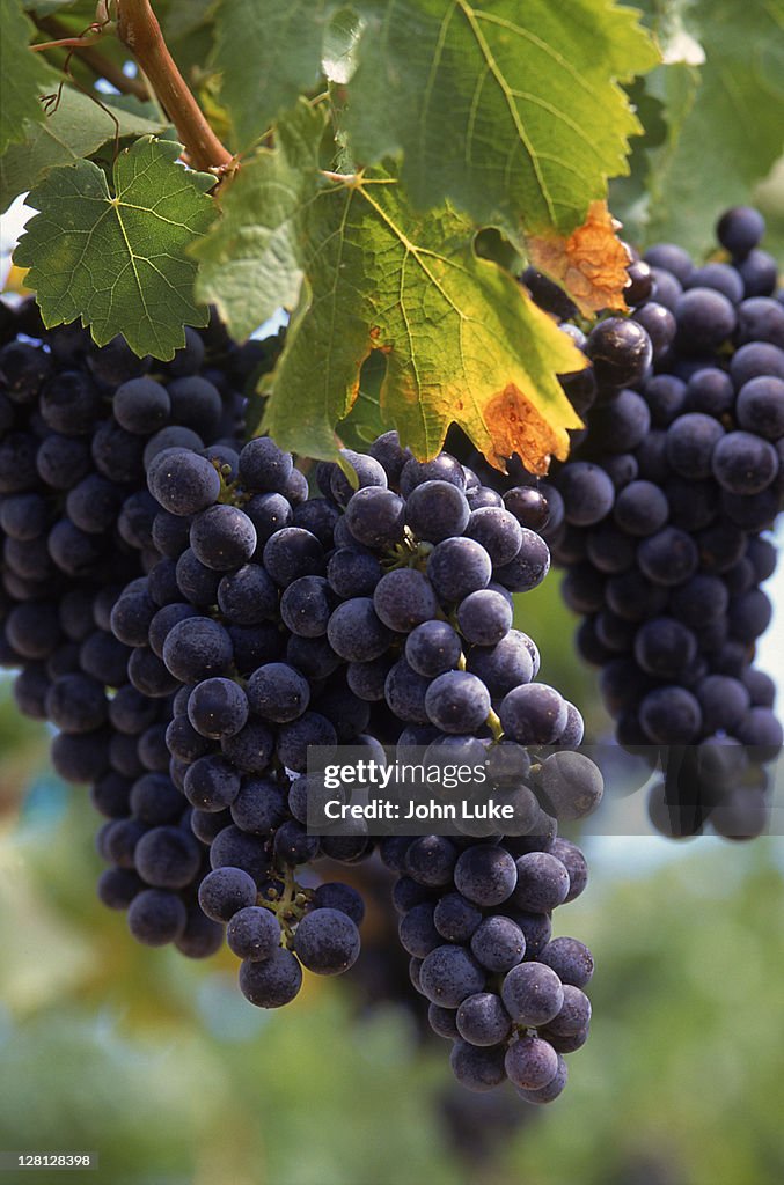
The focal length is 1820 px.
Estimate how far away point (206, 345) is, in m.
0.525
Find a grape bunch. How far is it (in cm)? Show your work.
Position in the image: (335, 675)
Opposite edges: (325, 973), (344, 451)
Size in the image = sqrt((344 - 325)^2 + (973 - 451)^2) = 522 px
Actual size: about 12.4 cm
Distance from the camera = focal length * actual size / size in the image = 1820 * 12.4 / 522 = 43.2 cm
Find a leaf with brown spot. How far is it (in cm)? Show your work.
Position in the image: (383, 311)
Opposite edges: (227, 194), (569, 443)
Size in the image = sqrt((569 - 227)^2 + (443 - 194)^2) = 423 px
Actual size: about 10.1 cm
Distance from the camera = focal length * actual size / size in the image = 1820 * 10.1 / 423 = 43.5 cm
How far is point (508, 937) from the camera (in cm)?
41.4
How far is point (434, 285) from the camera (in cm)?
43.9
